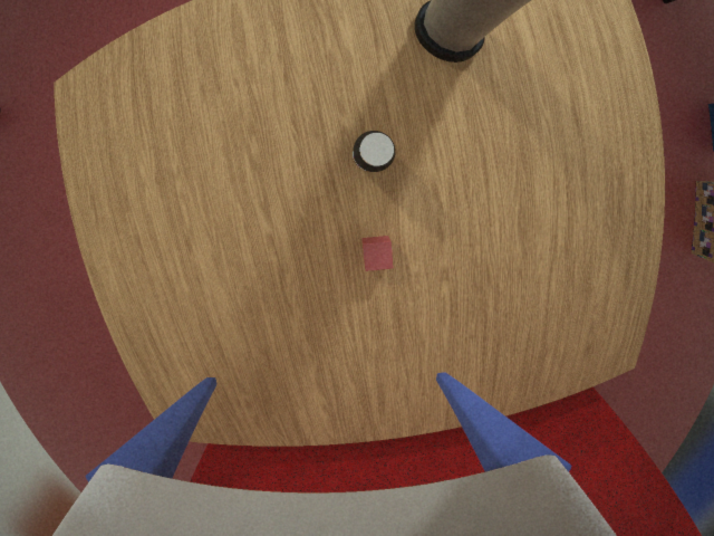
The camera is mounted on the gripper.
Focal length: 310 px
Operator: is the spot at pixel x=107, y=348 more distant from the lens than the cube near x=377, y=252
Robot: Yep.
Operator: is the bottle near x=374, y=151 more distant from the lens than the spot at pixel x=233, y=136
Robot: Nope.
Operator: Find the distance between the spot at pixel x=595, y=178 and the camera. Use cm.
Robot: 37.0 centimetres.
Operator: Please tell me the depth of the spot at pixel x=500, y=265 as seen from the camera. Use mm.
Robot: 409 millimetres.
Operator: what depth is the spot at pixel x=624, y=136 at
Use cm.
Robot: 34.7 centimetres.
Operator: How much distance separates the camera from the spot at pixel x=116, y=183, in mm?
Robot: 358 millimetres.
